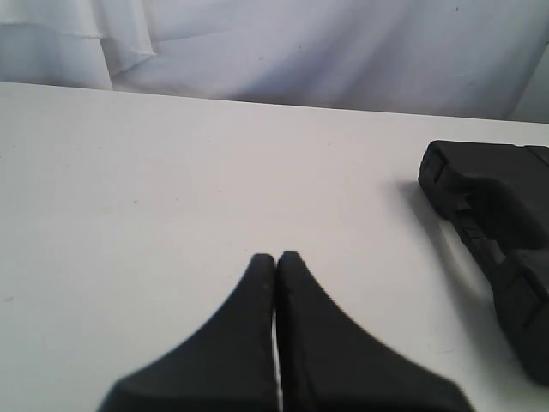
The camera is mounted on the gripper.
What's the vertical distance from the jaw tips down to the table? The tips are 17.5 cm up.
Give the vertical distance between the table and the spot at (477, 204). It's 3.1 cm up.
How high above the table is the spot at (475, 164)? It's 5.6 cm up.
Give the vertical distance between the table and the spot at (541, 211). Its height is 5.7 cm.
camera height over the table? The camera is at 26.7 cm.
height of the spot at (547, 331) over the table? Its height is 4.6 cm.
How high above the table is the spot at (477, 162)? Its height is 5.6 cm.
